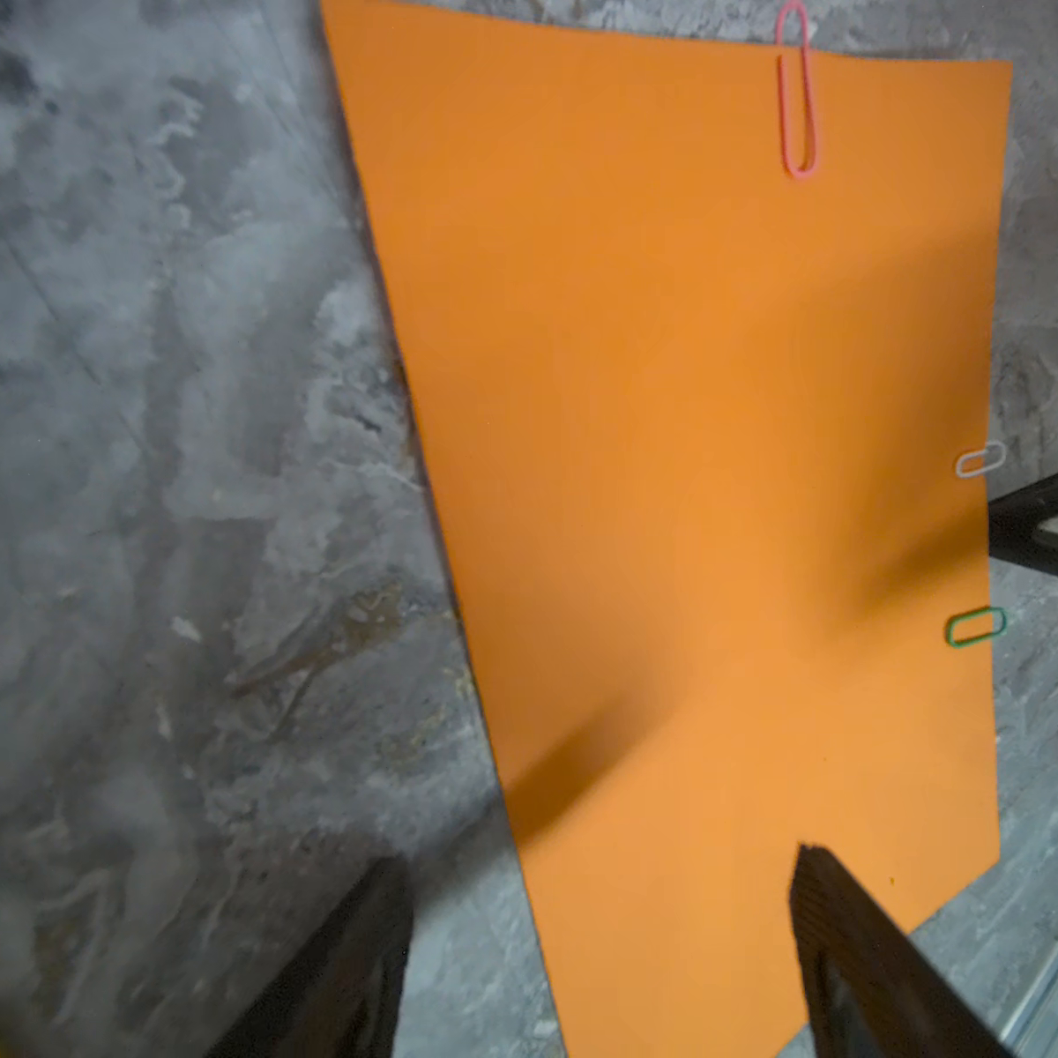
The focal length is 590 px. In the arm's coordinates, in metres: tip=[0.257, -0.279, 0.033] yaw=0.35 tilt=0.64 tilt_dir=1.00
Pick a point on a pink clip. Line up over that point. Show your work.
Pink clip: pixel (798, 92)
Where the gripper would land: (555, 822)
Offset right in the picture ~ 0.053 m
Offset up in the picture ~ 0.132 m
Picture right, in the arm's axes = (cos(yaw), sin(yaw)) = (cos(0.35), sin(0.35)) = (0.939, 0.343)
Picture up, in the arm's axes = (-sin(yaw), cos(yaw)) = (-0.343, 0.939)
Move = offset right * picture right + offset up * picture up = 0.053 * (0.939, 0.343) + 0.132 * (-0.343, 0.939) = (0.004, 0.142) m
Goal = tip + move = (0.257, -0.279) + (0.004, 0.142) = (0.261, -0.137) m
Length of the move = sqrt(0.004**2 + 0.142**2) = 0.142 m
Lined up before moving (within 0.02 m)? 0.142 >= 0.02, so no
